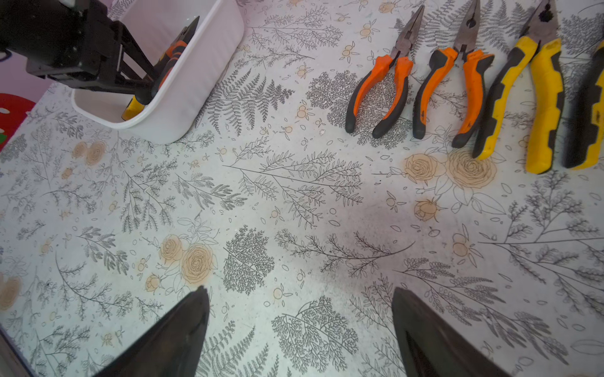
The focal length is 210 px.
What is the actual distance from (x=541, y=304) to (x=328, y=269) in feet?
0.51

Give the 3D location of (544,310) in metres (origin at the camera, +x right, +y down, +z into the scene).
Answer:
(0.179, 0.085, 0.153)

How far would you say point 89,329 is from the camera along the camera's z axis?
0.789ft

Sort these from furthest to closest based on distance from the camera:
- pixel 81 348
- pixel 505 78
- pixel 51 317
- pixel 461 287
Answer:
pixel 51 317
pixel 81 348
pixel 505 78
pixel 461 287

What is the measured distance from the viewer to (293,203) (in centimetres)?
22.7

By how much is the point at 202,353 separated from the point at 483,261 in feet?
0.86

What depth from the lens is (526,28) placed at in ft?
0.68

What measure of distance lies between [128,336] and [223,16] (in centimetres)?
36.9

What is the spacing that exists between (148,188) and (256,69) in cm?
21.2

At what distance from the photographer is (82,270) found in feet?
0.88

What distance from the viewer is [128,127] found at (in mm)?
235

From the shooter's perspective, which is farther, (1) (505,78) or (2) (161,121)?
(2) (161,121)

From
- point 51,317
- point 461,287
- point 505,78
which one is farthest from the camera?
point 51,317

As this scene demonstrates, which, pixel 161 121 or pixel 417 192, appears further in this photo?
pixel 161 121

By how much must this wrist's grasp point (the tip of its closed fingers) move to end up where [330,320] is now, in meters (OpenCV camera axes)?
(0.028, 0.060, 0.090)

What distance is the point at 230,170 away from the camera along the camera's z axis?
0.26 metres

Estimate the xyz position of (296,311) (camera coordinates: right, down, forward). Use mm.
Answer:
(-1, 108, 194)

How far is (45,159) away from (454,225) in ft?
1.95

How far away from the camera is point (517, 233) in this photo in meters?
0.17

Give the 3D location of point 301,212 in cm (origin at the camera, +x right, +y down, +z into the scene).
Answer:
(0.4, 2.7, 22.2)

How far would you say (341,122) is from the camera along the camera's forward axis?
0.797 ft

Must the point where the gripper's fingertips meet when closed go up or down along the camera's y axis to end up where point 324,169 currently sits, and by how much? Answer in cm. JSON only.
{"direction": "up", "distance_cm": 6.6}

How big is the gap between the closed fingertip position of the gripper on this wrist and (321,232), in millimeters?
118

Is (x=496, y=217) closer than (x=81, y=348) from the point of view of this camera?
Yes

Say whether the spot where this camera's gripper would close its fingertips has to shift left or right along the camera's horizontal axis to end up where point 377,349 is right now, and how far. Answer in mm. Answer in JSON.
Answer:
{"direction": "right", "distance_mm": 64}

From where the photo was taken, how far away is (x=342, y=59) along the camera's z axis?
0.884 feet

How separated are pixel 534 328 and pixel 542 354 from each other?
1.5 centimetres
